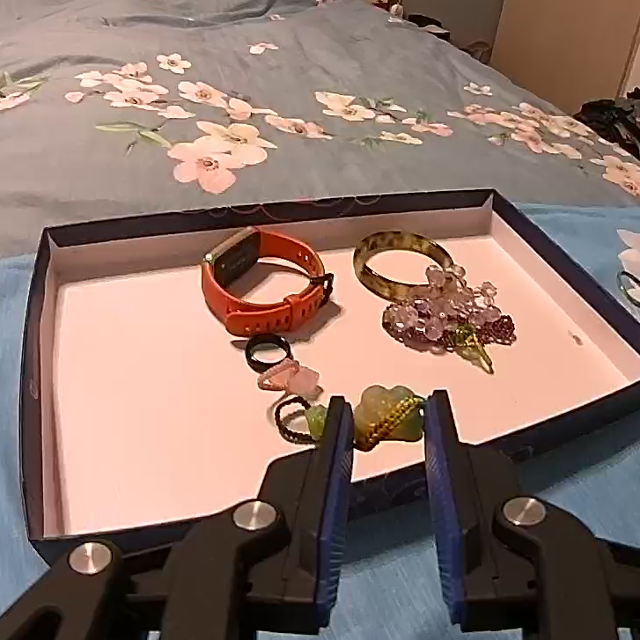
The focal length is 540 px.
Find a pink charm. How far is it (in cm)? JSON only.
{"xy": [289, 377], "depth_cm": 24.0}
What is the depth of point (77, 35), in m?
0.805
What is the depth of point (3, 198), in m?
0.402
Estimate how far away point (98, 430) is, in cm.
20.0
